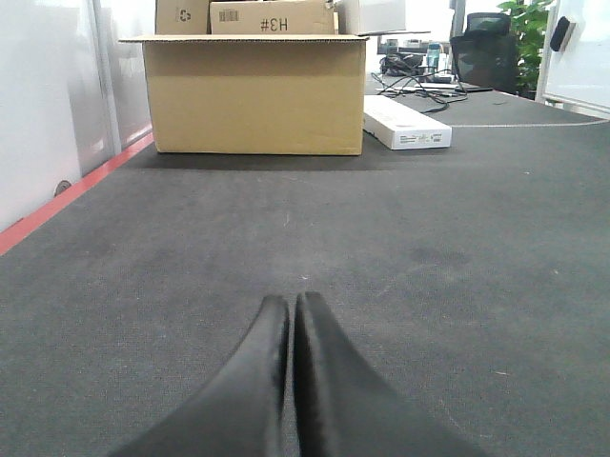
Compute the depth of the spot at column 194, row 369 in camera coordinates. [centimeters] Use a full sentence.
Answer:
Measured from the camera, the spot at column 194, row 369 is 37.8 cm away.
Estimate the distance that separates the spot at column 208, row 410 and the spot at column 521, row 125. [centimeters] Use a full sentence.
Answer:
The distance from the spot at column 208, row 410 to the spot at column 521, row 125 is 144.3 cm.
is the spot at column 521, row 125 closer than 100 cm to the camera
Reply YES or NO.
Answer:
NO
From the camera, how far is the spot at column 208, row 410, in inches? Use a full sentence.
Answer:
The camera is separated from the spot at column 208, row 410 by 2.7 in.
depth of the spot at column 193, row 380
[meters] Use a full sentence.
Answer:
Looking through the camera, the spot at column 193, row 380 is about 0.365 m away.
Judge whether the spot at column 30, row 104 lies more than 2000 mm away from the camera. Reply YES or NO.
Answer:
NO
